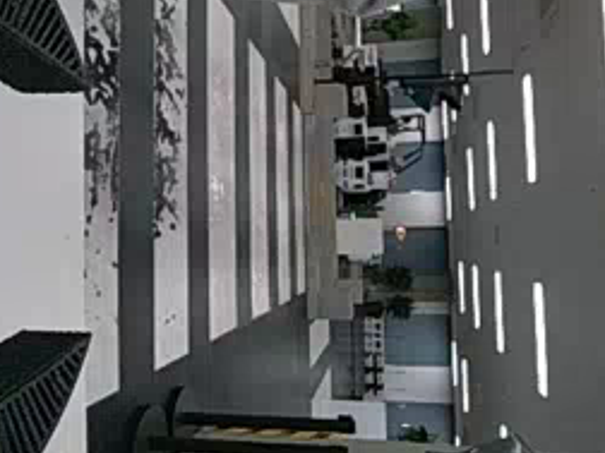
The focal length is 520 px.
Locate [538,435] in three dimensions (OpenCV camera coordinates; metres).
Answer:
(2.707, 2.404, 6.233)

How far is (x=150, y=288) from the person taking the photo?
93.35 inches

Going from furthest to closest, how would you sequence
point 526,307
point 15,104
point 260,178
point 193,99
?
point 526,307, point 260,178, point 193,99, point 15,104

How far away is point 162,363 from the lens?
8.107 ft

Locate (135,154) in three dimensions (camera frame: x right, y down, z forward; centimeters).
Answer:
(-74.0, -31.9, 225.3)

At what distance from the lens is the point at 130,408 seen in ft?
7.114

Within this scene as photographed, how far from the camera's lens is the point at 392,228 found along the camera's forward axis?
10322 mm

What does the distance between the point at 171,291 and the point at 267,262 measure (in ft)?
6.483

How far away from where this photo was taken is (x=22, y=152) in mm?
496

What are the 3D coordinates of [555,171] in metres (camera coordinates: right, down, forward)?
(2.519, -0.557, 5.344)

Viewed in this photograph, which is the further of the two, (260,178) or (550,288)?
(550,288)

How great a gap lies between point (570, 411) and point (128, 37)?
508.1cm

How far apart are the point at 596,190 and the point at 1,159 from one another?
4640 mm

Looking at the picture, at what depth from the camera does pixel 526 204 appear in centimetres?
645.0

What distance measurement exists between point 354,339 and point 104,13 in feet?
30.489

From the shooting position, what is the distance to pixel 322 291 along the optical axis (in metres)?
6.855

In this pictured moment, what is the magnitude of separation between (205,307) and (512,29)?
5.721m

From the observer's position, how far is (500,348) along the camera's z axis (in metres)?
8.422

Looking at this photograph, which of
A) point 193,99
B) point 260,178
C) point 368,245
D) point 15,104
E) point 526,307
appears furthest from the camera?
point 368,245

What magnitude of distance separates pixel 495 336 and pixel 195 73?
24.914ft

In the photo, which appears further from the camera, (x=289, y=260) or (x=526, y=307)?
(x=526, y=307)

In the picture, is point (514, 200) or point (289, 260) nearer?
point (289, 260)

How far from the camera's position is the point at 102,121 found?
198.9 centimetres
